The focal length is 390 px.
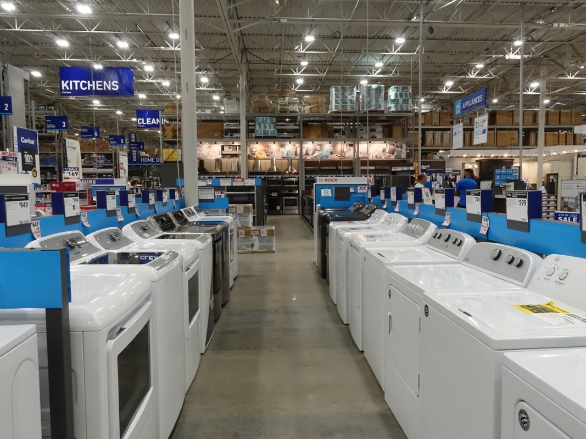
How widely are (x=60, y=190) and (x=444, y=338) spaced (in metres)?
9.28

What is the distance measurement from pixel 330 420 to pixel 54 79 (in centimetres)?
1709

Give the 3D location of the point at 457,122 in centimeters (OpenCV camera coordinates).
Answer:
(465, -273, 1086)

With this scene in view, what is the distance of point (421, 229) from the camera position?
339cm

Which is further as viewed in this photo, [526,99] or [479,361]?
[526,99]

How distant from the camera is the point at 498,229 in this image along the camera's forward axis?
2.41 meters

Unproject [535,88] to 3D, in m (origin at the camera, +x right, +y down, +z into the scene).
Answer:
(9.65, -5.23, 15.24)

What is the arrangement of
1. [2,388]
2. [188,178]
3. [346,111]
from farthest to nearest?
[346,111] > [188,178] > [2,388]

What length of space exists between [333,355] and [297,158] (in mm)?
10035

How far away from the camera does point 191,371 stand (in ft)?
8.90

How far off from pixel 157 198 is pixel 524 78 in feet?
48.8

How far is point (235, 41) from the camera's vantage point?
10.4 meters

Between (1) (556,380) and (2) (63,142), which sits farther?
(2) (63,142)

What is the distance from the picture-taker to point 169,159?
11965 millimetres

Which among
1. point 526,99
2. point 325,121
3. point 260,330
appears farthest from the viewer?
point 526,99

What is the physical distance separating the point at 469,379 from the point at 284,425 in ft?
4.36

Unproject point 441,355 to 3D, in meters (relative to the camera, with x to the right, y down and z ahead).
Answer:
(0.60, 0.54, 1.54)

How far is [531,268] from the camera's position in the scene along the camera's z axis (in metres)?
1.79

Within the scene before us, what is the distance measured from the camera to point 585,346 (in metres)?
1.20

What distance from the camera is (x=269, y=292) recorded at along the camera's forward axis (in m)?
5.07

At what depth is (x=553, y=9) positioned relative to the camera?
368 inches

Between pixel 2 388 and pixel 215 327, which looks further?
pixel 215 327

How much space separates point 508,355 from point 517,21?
39.0ft
